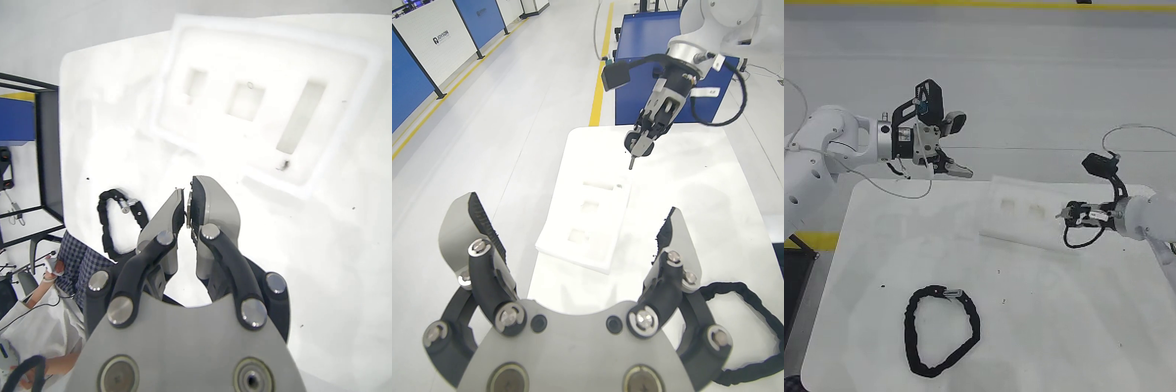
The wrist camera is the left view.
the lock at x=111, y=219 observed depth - 51.9 cm.
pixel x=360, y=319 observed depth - 27.5 cm.
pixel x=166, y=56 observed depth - 29.9 cm.
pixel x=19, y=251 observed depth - 299.4 cm.
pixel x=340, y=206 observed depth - 26.1 cm.
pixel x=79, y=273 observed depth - 78.4 cm.
